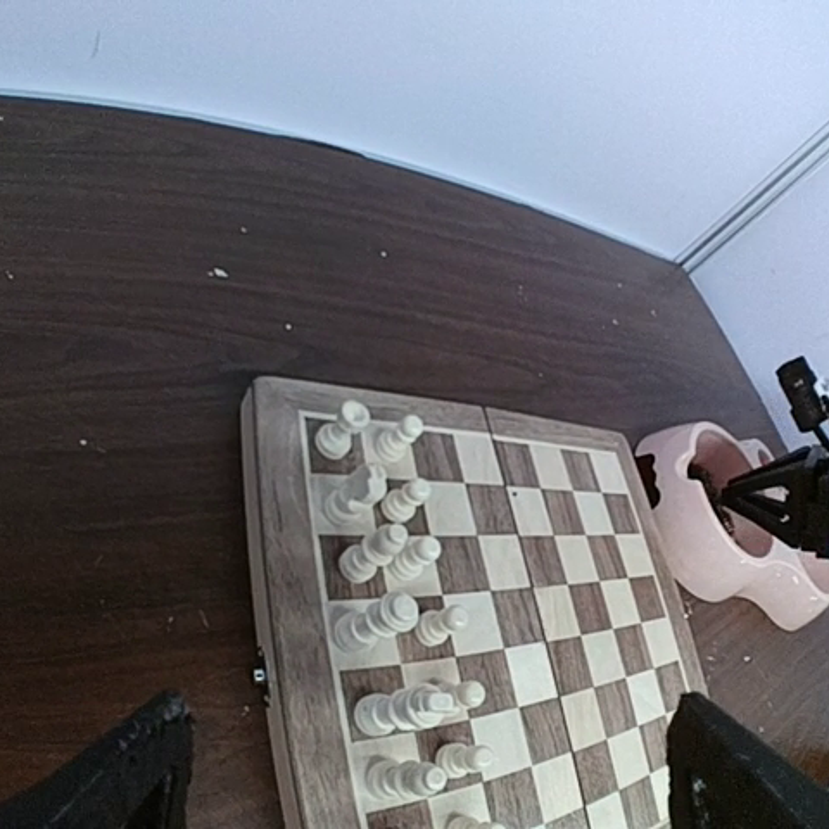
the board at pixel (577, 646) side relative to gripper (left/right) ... right
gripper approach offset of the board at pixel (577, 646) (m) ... 0.16
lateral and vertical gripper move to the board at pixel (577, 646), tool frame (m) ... right: 0.08, down: 0.15
